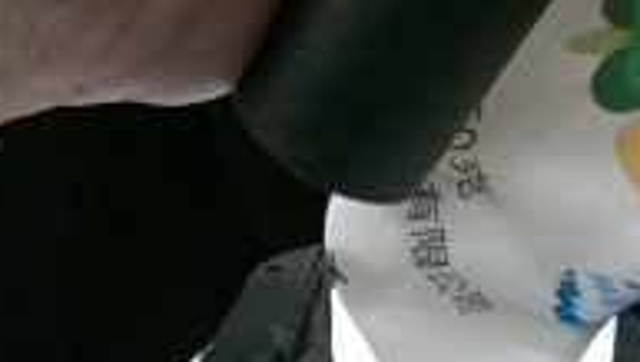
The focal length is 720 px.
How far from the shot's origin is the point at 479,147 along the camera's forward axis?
8.9 cm

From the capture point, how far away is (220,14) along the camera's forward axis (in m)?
0.087

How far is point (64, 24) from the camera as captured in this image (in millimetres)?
83

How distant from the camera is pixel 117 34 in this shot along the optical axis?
0.085m

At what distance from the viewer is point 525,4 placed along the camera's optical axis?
0.271 feet

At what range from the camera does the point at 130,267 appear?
1154 mm

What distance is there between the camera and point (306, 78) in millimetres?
88

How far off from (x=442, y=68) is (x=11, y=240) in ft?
3.524

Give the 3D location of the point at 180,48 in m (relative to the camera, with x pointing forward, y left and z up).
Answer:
(0.088, 0.016, 0.015)

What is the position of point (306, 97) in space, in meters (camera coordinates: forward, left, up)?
(0.089, 0.001, 0.010)

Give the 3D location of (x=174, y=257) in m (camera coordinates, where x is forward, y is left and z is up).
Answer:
(1.199, 0.231, -0.126)

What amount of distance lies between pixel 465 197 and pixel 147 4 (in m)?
0.043

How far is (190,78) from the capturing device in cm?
9.2

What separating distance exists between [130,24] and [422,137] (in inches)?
1.41

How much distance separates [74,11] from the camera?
8.2 centimetres
